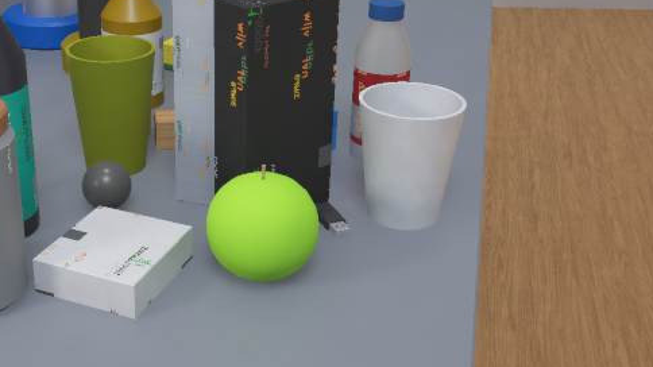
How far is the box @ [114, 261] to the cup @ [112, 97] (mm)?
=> about 181mm
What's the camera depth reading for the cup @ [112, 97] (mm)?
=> about 722mm
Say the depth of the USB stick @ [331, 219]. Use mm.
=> about 702mm
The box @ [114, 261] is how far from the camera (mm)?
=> about 593mm
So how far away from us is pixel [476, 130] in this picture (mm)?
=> about 897mm
